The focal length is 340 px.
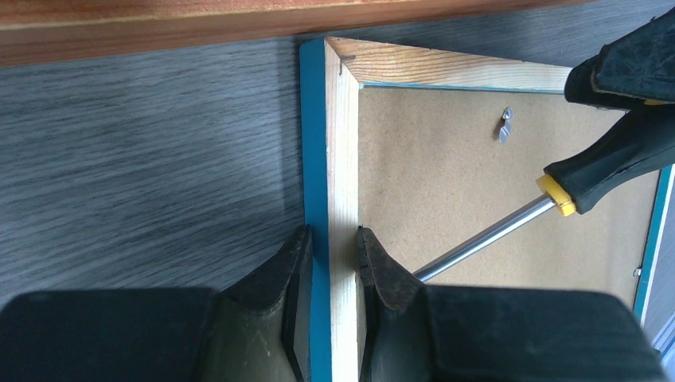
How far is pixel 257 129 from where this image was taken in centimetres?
13.2

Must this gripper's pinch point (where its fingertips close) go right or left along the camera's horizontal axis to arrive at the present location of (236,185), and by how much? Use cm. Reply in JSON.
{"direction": "left", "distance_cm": 3.6}

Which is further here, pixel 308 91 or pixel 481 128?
pixel 481 128

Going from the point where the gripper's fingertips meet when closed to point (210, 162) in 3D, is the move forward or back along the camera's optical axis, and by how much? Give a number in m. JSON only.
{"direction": "back", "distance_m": 0.025}

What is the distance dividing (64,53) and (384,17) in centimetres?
10.2

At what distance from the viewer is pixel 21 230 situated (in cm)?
9.9

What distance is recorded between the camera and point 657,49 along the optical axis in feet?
0.318

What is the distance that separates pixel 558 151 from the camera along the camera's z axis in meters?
0.238

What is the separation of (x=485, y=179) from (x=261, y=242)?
135 mm

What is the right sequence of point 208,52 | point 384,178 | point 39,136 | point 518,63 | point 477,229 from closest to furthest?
point 39,136 < point 208,52 < point 384,178 < point 518,63 < point 477,229

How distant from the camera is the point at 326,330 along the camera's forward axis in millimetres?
147

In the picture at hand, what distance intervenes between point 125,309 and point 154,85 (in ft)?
0.323

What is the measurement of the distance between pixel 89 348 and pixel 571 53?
12.21 inches

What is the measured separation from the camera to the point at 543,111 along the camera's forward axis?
22.0cm

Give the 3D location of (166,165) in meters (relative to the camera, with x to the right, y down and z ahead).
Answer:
(-0.058, -0.010, 0.117)

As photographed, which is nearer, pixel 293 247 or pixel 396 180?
pixel 293 247

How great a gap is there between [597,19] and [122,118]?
0.320m

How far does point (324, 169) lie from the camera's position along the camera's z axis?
0.132 meters

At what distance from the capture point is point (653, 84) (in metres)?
0.098

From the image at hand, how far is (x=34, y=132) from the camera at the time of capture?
3.82 inches

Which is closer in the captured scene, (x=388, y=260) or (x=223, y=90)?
(x=388, y=260)

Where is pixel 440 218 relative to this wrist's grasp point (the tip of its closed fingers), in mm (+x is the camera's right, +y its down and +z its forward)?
(58, -4, 36)

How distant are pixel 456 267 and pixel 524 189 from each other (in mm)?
74

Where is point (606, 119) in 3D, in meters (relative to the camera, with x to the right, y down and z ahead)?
(0.213, -0.058, 0.269)

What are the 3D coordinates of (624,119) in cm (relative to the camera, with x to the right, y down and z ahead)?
(9.9, -2.5, 11.7)

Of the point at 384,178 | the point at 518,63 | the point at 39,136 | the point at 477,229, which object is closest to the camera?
the point at 39,136

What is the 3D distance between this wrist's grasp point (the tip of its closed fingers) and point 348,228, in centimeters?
1.1
